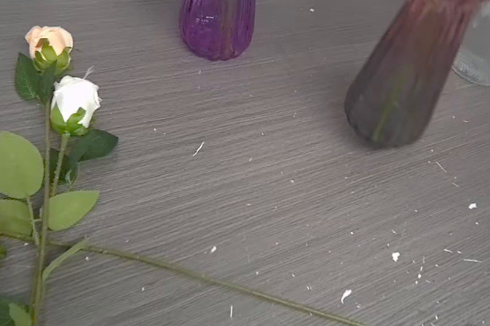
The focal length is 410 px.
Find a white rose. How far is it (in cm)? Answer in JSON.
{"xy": [75, 92], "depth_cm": 44.0}
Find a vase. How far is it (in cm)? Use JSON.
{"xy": [218, 6], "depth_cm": 53.2}
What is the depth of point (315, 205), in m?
0.46
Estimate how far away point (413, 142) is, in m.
0.50
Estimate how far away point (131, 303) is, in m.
0.36
